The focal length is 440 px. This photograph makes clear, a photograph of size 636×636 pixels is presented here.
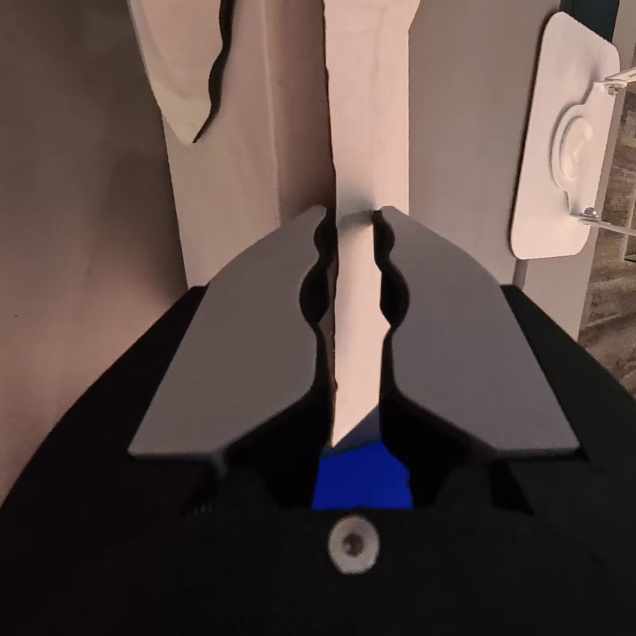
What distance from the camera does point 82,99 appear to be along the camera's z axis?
18.0 cm

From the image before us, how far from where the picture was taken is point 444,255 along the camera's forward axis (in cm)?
10.2

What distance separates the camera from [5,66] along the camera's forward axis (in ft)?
0.54

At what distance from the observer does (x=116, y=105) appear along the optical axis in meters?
0.19

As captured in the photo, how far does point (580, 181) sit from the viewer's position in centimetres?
41.9

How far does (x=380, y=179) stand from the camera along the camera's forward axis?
13.8 centimetres

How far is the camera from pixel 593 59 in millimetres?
373

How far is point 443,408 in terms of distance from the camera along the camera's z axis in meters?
0.07

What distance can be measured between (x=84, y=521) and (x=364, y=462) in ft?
0.94

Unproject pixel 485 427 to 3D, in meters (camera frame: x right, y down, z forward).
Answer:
(0.026, 0.016, 0.069)

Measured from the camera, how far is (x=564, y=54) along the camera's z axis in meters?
0.34

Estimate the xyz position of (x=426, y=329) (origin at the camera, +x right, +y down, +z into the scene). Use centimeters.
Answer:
(2.2, 0.1, 8.5)

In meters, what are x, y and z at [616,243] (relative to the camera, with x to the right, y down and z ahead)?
(1.685, -0.422, 2.260)
